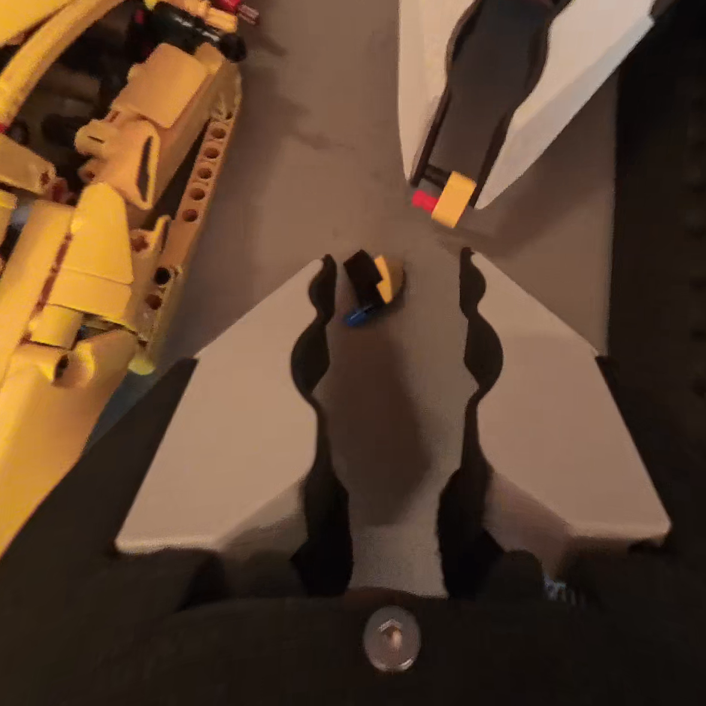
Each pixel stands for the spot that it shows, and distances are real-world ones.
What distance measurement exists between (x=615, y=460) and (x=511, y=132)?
8.9cm

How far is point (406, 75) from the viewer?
0.408 feet

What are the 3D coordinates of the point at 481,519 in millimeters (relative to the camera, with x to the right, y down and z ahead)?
(21, 25, 77)

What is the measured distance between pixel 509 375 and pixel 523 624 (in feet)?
0.146

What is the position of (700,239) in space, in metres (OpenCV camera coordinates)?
(0.144, -0.047, 0.178)

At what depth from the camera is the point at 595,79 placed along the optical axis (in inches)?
4.48

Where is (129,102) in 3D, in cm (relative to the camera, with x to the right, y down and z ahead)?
(-5.6, -6.6, 12.6)

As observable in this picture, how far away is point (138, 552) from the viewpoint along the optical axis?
0.068 meters

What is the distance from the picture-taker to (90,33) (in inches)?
4.97

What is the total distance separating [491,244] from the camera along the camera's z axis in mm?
184

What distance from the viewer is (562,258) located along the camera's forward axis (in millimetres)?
188

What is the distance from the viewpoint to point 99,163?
126mm

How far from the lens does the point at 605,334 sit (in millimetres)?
187

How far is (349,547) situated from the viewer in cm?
16.0
